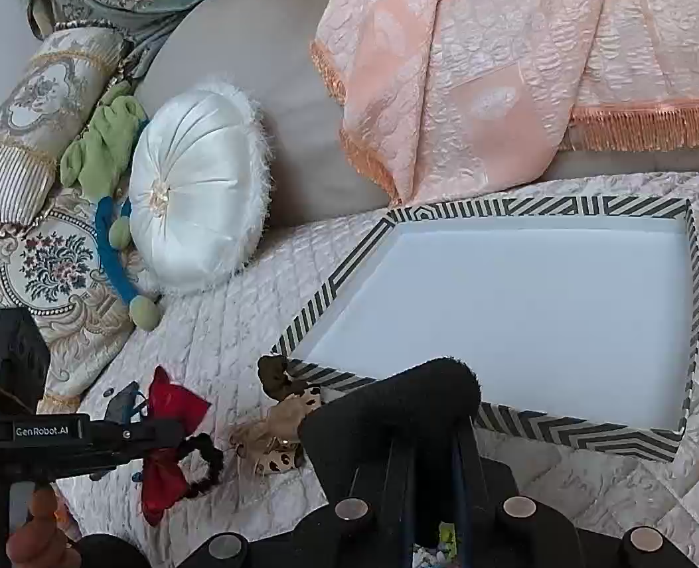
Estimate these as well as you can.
**Question:** Guess how far point <369, 312> is from the lens.
a) 15.8 inches
b) 7.2 inches
c) 3.3 inches
**Answer:** a) 15.8 inches

**Question:** please estimate depth for point <284, 72>
a) 111.0 inches
b) 51.6 inches
c) 24.0 inches
d) 238.8 inches
**Answer:** c) 24.0 inches

**Question:** camera to point <663, 156> distance pls
a) 24.9 inches
b) 13.7 inches
**Answer:** b) 13.7 inches

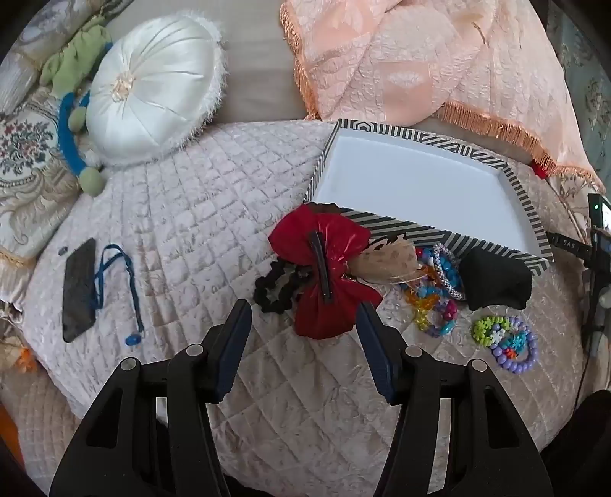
**Question:** Guess how far point <414, 88> is from the lens.
a) 8.0 inches
b) 13.4 inches
**Answer:** b) 13.4 inches

**Question:** please estimate depth for point <437, 246>
a) 8.0 inches
b) 17.3 inches
**Answer:** a) 8.0 inches

**Question:** camera to point <380, 308> distance pls
a) 1.4 inches
b) 7.7 inches
c) 4.4 inches
d) 2.5 inches
**Answer:** b) 7.7 inches

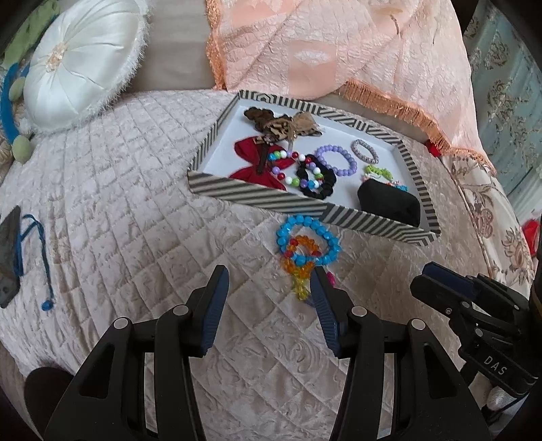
**Question:** Guess how far point <409, 195> is from the lens.
a) 4.3 inches
b) 9.1 inches
**Answer:** b) 9.1 inches

**Question:** please estimate depth for point <286, 362>
a) 5.7 inches
b) 11.8 inches
c) 2.8 inches
**Answer:** a) 5.7 inches

**Question:** camera to point <99, 279> distance pls
a) 8.3 inches
b) 5.8 inches
c) 4.1 inches
**Answer:** b) 5.8 inches

